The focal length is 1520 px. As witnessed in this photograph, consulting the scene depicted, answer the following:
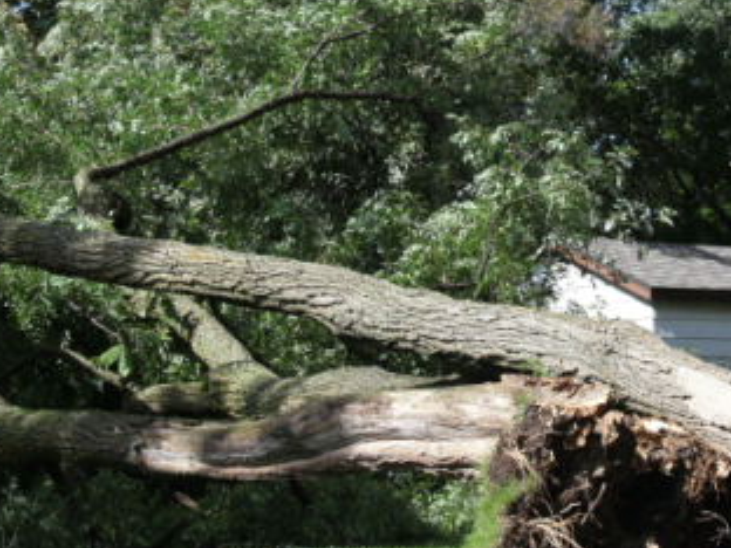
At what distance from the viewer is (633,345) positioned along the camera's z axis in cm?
629

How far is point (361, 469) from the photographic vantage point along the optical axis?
21.5 ft

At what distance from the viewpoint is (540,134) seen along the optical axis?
12474 mm

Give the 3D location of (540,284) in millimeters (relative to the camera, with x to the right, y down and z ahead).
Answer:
(1582, 97, 13718)

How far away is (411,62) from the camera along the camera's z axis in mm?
12694

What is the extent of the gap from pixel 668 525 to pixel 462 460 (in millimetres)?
872

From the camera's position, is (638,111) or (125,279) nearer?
(125,279)

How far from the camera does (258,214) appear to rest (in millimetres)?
11931

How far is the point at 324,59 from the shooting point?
1184cm

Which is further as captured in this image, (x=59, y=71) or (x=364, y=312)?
(x=59, y=71)

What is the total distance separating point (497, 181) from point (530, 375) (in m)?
4.72

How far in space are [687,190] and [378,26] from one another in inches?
625

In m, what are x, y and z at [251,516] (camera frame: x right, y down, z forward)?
(-0.64, 1.38, 8.85)

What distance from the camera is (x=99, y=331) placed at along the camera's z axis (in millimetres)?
9636

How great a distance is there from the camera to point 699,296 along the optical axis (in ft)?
58.3

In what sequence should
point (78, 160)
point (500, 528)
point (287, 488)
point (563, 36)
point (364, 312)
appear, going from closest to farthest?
point (500, 528) → point (364, 312) → point (287, 488) → point (78, 160) → point (563, 36)

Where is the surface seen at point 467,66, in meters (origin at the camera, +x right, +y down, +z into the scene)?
(0.85, -1.73, 12.68)

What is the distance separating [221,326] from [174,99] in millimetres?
2561

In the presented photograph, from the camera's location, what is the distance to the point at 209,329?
351 inches

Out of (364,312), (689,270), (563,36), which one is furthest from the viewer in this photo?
(563,36)

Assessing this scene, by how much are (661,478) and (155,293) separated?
3.87 metres

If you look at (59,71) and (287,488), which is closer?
(287,488)

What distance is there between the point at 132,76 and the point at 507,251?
119 inches
